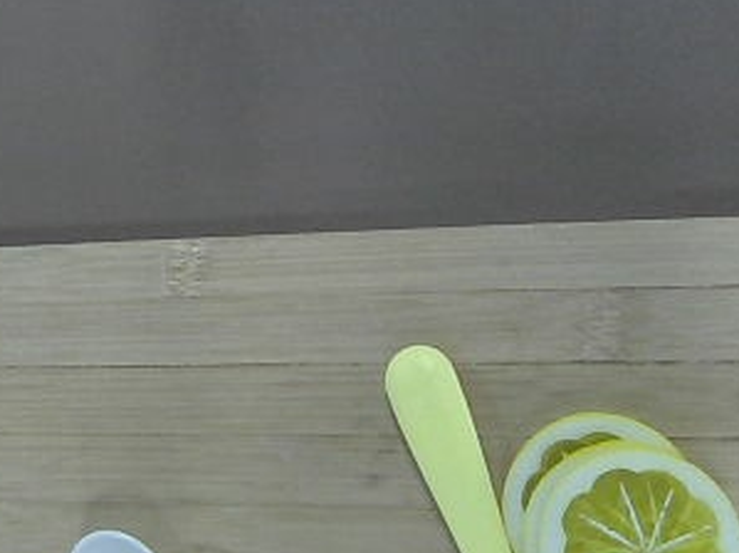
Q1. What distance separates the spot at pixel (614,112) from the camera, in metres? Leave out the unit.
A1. 0.362

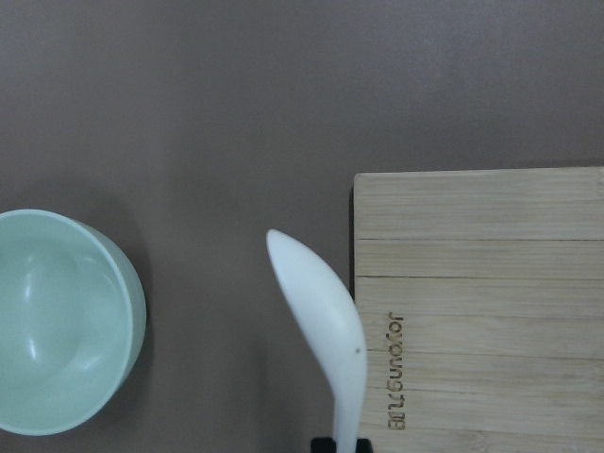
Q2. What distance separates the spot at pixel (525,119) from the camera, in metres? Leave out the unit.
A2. 0.268

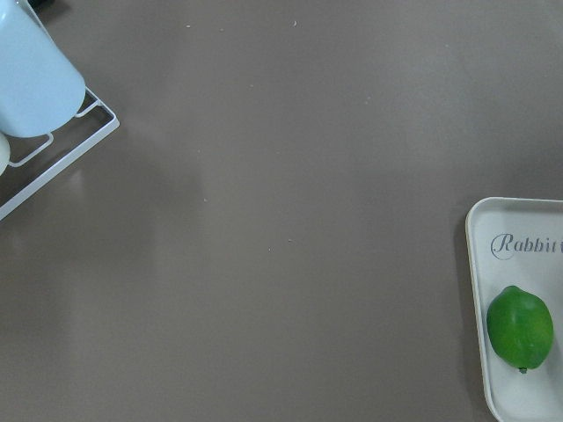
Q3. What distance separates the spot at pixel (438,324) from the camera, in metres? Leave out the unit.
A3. 0.384

